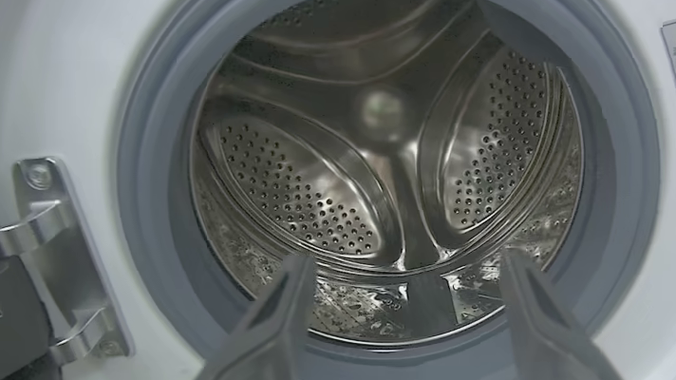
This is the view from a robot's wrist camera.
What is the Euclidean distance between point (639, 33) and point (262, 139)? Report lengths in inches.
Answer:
~21 inches
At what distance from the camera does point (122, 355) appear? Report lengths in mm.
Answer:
~349 millimetres
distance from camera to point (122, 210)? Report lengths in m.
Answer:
~0.31 metres
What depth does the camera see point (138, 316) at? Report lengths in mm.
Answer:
~338 millimetres
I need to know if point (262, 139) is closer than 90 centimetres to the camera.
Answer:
Yes
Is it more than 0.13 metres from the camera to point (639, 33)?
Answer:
Yes
